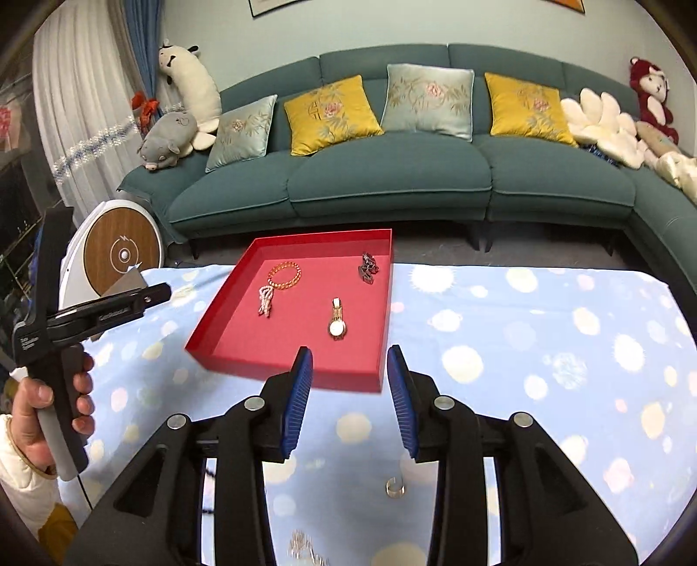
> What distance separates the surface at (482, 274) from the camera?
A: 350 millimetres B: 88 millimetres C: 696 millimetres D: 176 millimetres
A
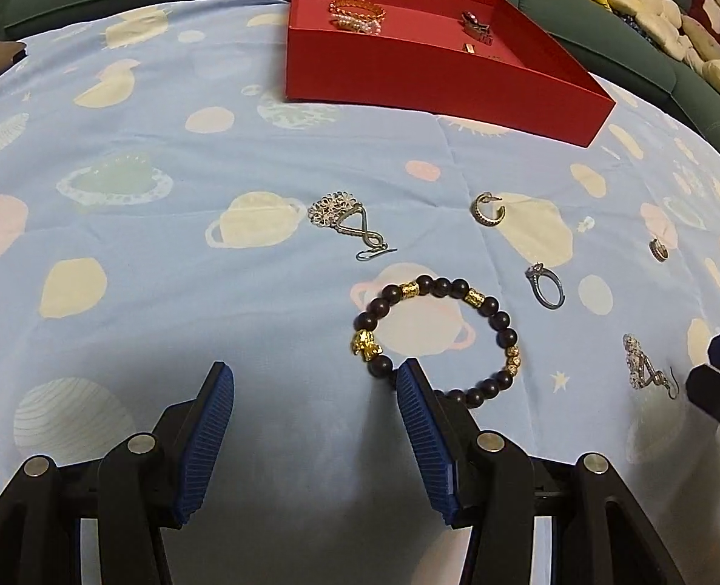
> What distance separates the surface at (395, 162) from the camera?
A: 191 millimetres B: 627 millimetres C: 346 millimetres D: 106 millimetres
A
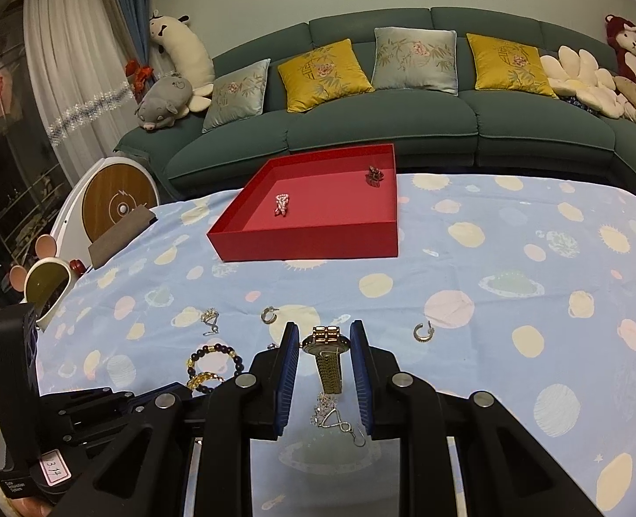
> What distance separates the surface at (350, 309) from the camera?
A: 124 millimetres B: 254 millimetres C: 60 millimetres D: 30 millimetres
B
